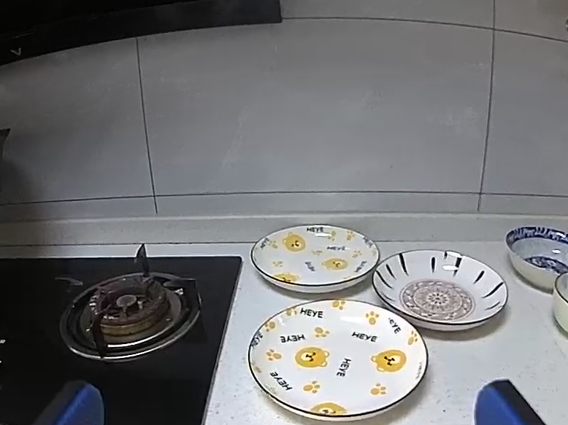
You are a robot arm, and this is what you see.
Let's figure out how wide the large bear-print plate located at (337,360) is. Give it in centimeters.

20.5cm

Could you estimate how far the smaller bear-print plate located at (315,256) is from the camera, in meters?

0.750m

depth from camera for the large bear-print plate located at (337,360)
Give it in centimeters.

51.7cm

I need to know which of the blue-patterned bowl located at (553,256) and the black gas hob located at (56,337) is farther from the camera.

the blue-patterned bowl

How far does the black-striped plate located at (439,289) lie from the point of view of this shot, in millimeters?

651mm

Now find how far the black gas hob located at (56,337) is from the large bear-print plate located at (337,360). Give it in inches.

15.2in

